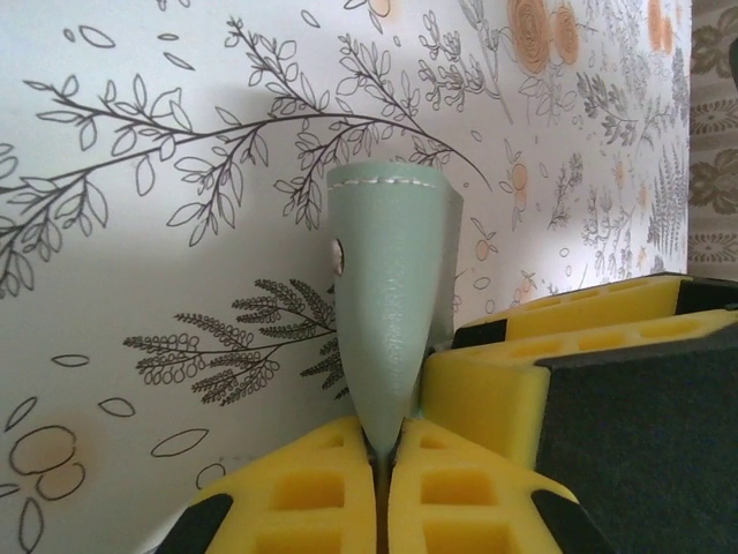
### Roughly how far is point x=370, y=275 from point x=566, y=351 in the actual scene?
Point x=370, y=275 and point x=566, y=351 are 4.0 centimetres apart.

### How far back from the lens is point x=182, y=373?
The estimated depth of point x=182, y=373 from the camera is 9.0 centimetres.

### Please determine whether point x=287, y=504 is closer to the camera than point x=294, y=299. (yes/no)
Yes.

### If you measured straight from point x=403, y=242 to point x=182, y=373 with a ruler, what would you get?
In the real scene, point x=403, y=242 and point x=182, y=373 are separated by 5.2 centimetres, point to point.

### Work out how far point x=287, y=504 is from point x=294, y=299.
The distance of point x=287, y=504 from point x=294, y=299 is about 5.0 centimetres.

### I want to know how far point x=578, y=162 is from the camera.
Seen from the camera, point x=578, y=162 lies at a depth of 23.5 centimetres.

